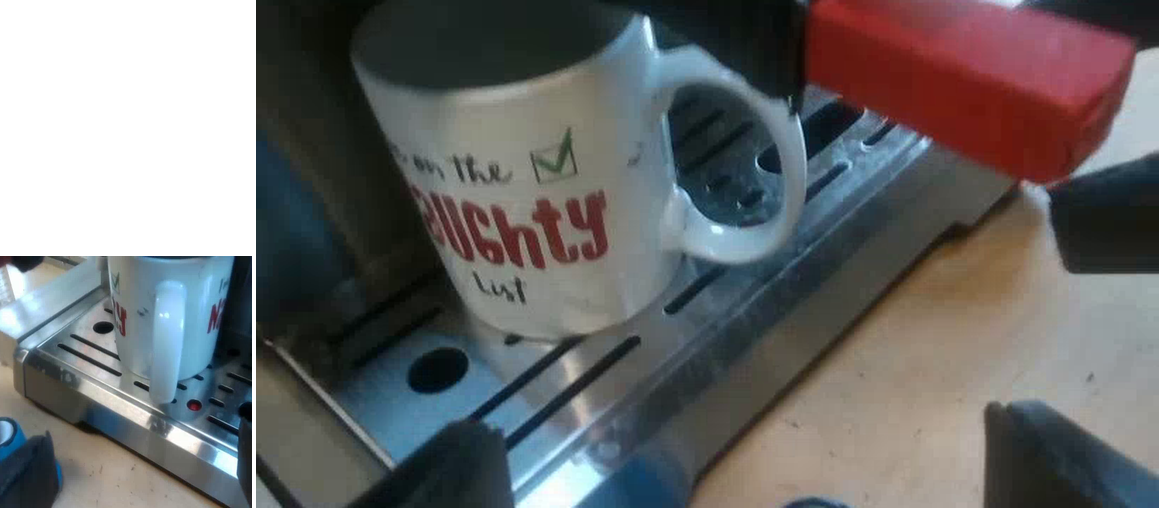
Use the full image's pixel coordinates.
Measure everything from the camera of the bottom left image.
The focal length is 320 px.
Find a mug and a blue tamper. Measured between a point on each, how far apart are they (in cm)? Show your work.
Mug: at (169, 314), depth ≈ 16.2 cm
Blue tamper: at (1, 439), depth ≈ 18.8 cm
Difference in the image plane ≈ 11.7 cm
Depth difference = 18.8 - 16.2 = 2.6 cm
Straight-line distance = √(difference in the image plane² + depth difference²) = √(11.7² + 2.6²) = 12.0 cm
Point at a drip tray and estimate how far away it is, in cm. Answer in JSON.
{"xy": [127, 413], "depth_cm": 22.5}
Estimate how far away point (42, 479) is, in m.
0.093
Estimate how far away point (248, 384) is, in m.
0.242
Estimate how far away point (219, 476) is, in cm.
19.7
